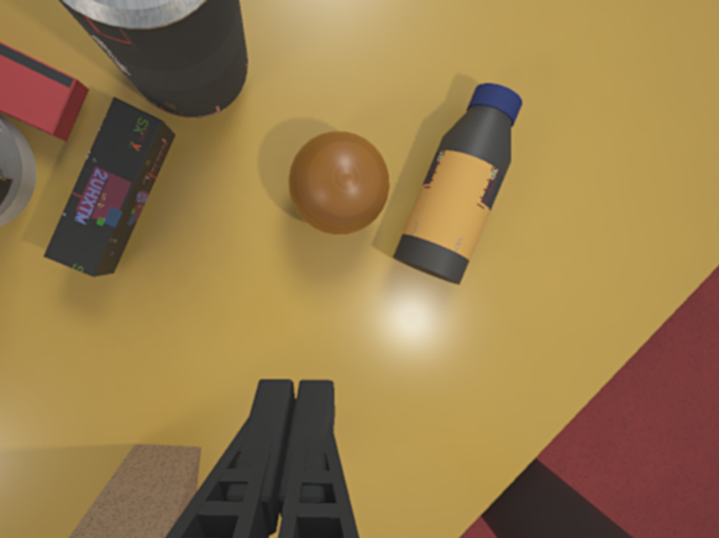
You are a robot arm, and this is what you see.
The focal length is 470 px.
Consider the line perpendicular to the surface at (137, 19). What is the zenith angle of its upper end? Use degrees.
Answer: 45°
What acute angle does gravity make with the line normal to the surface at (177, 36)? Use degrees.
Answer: 90°
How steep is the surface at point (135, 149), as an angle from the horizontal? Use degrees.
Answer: 0°
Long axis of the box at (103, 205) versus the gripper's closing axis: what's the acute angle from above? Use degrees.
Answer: 66°
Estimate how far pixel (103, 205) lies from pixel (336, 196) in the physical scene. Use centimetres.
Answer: 11.9 centimetres
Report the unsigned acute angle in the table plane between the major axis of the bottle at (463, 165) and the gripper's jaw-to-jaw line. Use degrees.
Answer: 68°
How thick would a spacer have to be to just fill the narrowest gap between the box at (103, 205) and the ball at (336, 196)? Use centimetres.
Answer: 6.8 centimetres
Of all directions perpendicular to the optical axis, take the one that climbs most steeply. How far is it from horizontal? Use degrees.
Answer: 10°
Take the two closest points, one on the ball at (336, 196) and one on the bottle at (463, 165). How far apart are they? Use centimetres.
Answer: 1.9 centimetres
